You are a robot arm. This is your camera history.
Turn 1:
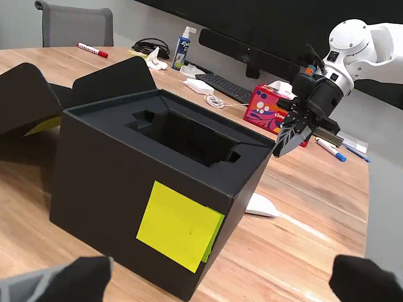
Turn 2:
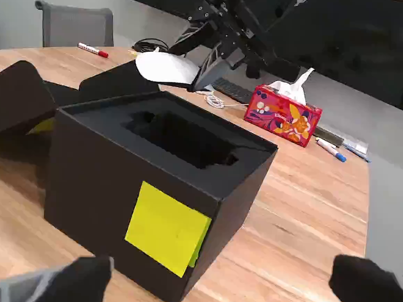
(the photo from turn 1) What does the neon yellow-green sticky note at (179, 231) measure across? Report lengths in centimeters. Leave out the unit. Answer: 8.1
